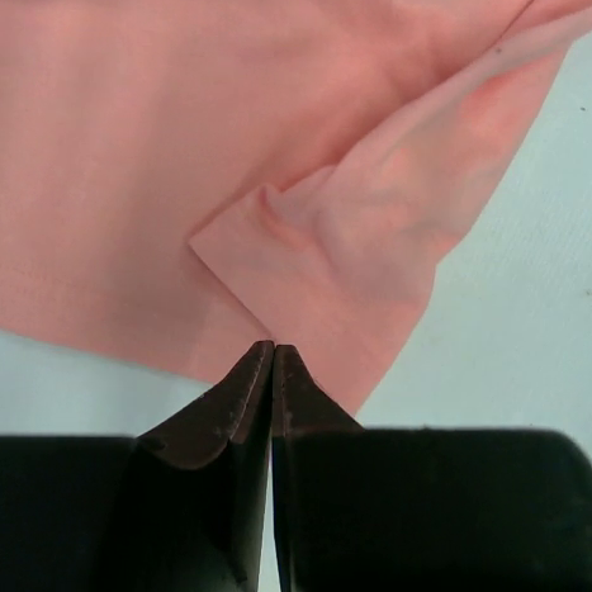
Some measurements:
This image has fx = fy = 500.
teleop check: sideways distance from claw to the pink cloth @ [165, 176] in inches? Use a full sentence.
Measured sideways from the fingers, the position of the pink cloth is 1.7 inches to the left.
fingertips to the pink cloth, forward component along the approach axis only in inches? Use a full sentence.
Counting only the direction the gripper points, the pink cloth is ahead of the jaw tips by 2.7 inches.
